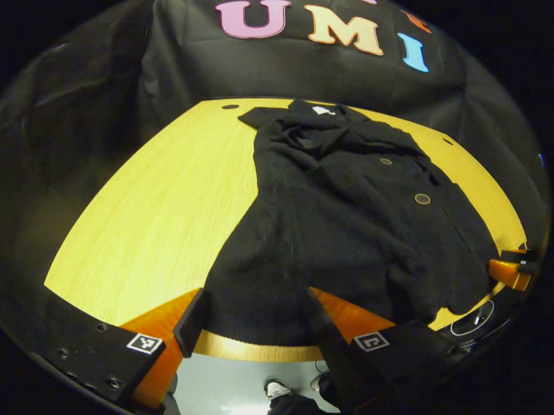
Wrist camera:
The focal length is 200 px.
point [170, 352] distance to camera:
0.05 m
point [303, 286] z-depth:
0.14 m
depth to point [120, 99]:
0.41 m
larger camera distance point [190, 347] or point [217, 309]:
Point [217, 309]
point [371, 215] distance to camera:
0.18 m
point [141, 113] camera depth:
0.58 m
